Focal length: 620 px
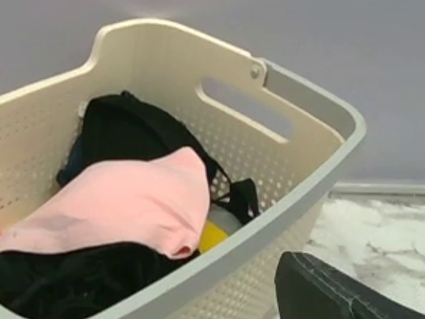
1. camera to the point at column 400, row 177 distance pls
0.84 m
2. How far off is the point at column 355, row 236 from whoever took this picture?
0.73 m
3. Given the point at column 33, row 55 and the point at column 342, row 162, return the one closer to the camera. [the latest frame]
the point at column 342, row 162
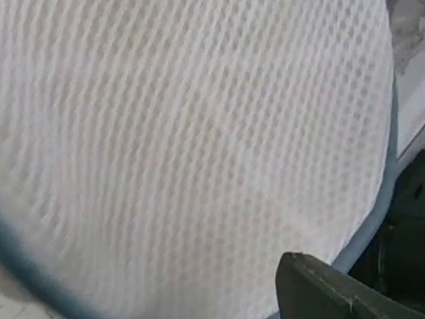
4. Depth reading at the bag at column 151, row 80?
0.17 m
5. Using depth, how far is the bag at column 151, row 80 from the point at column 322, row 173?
0.07 m
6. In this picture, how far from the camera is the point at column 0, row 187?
0.13 m
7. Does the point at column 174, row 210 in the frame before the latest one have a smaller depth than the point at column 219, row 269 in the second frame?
no
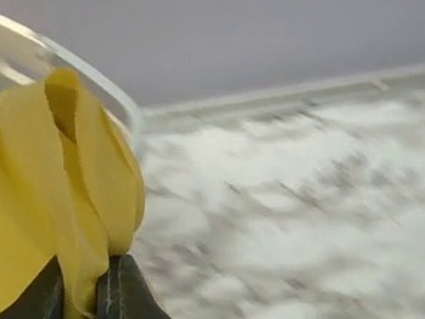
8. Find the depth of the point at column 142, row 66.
0.65 m
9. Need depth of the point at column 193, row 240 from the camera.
0.61 m
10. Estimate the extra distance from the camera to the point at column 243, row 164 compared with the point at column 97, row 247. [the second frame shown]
0.05 m
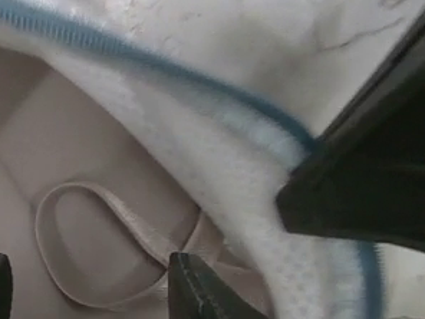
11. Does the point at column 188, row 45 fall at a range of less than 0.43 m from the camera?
yes
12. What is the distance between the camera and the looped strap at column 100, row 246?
0.22 m
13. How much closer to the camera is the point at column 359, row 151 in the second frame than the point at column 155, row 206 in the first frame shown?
0.27 m
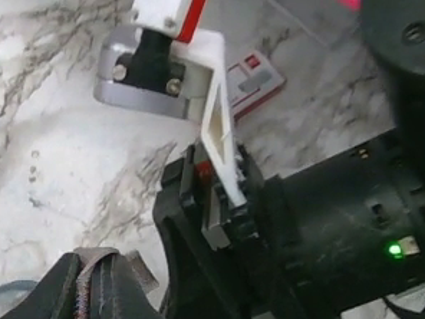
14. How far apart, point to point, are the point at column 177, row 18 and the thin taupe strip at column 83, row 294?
0.12 m
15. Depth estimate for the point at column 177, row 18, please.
0.20 m
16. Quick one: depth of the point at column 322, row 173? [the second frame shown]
0.21 m
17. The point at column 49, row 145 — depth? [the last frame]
0.43 m
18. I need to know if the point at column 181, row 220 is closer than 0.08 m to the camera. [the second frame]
no
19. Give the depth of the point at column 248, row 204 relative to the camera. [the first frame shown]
0.60 m
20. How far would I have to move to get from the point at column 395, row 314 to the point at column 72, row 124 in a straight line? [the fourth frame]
0.15 m
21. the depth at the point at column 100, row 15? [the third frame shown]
0.59 m
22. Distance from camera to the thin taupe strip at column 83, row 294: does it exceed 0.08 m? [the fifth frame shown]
yes
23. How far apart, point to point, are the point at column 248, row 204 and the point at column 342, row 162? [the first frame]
0.14 m
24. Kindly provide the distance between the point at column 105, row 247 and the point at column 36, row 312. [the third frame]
0.03 m
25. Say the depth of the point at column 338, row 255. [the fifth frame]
0.23 m
